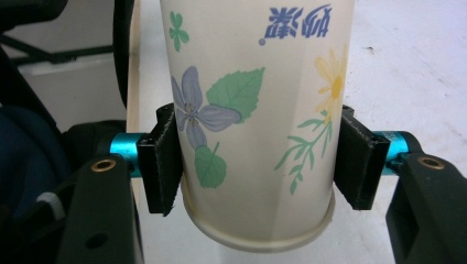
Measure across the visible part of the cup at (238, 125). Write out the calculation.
Physical size ≈ 5.6 cm
Edge pixels: (177, 125), (339, 125)
Size in pixels = 339 - 177 = 162 px
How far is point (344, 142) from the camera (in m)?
0.091
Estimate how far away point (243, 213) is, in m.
0.082
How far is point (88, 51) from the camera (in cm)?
131.0
